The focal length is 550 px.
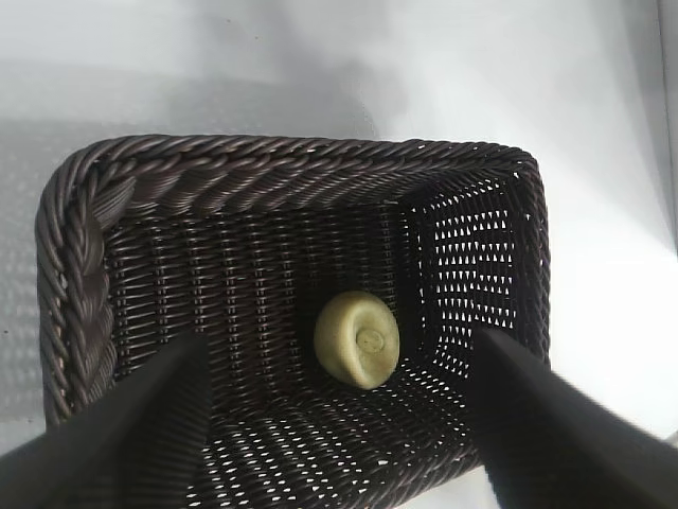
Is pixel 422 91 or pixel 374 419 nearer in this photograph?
pixel 374 419

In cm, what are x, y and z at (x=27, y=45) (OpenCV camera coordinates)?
(-16.3, -10.0, 28.2)

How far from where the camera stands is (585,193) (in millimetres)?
557

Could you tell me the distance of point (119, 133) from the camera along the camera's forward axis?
307 millimetres

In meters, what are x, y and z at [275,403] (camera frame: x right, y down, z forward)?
(-0.044, 0.103, 0.345)

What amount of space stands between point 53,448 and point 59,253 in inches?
5.68

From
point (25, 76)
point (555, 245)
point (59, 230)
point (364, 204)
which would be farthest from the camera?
point (555, 245)

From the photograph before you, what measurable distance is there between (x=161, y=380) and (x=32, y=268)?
0.229 metres

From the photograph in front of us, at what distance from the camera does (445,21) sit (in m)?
0.445

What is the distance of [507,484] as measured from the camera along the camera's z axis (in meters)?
0.100

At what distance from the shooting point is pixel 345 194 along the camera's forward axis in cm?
33.8

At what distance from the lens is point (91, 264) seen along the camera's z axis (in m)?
0.219

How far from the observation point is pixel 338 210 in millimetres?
375

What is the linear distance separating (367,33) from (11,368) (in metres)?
0.310

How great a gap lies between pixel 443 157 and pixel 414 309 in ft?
0.494

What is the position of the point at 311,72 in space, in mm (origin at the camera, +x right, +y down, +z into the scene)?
(-23, -115, 376)

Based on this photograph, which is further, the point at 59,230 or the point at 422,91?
the point at 422,91

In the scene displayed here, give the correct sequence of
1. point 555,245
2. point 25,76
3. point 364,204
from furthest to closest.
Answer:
point 555,245, point 364,204, point 25,76

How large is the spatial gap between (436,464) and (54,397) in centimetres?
19.9

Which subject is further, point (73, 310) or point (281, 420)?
point (281, 420)

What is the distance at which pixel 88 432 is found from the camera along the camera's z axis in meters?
0.079

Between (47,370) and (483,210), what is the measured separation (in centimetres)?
26.5

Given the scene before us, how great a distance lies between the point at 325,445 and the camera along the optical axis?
12.16 inches
